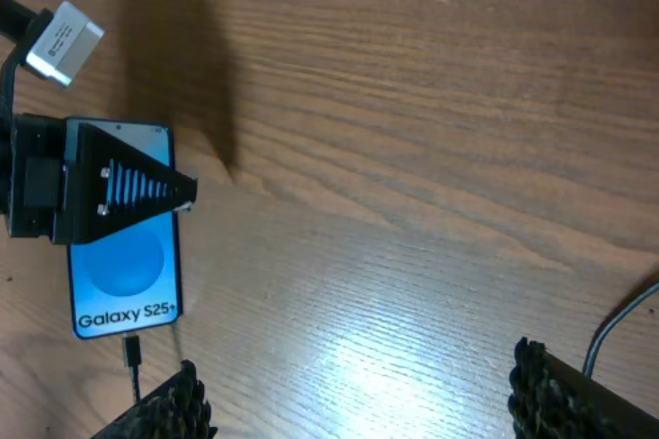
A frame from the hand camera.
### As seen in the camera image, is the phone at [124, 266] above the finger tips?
Yes

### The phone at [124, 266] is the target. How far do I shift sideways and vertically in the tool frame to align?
Left by 16.0 cm, down by 7.7 cm

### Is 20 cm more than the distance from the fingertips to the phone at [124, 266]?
No

